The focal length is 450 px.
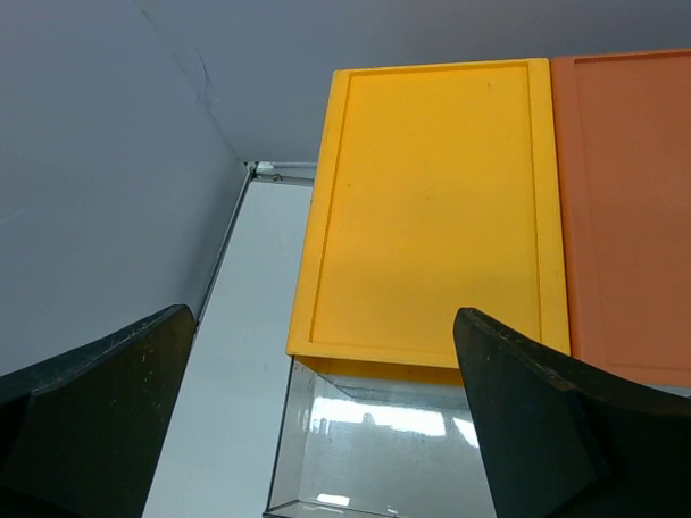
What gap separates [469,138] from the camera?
12.26 inches

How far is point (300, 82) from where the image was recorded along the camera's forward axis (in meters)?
0.491

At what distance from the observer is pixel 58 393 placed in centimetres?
7.8

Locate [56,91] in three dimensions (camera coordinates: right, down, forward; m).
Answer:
(-0.242, -0.140, 0.365)

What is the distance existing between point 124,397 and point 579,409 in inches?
3.74

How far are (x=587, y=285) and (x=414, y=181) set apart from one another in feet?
0.412

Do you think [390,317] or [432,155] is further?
[432,155]

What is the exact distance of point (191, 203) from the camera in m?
0.565

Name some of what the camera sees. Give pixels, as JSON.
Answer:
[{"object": "clear drawer", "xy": [367, 450]}]

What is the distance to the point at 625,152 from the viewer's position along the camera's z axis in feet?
0.932

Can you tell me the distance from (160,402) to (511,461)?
0.303 feet

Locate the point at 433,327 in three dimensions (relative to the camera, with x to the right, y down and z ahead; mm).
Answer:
(52, 40, 262)

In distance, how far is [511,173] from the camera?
0.293m

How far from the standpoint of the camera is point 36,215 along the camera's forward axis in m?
0.363

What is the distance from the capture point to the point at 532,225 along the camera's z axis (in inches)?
10.85

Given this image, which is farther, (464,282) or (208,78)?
(208,78)

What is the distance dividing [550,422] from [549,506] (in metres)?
0.016

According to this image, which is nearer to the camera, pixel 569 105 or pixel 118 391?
pixel 118 391
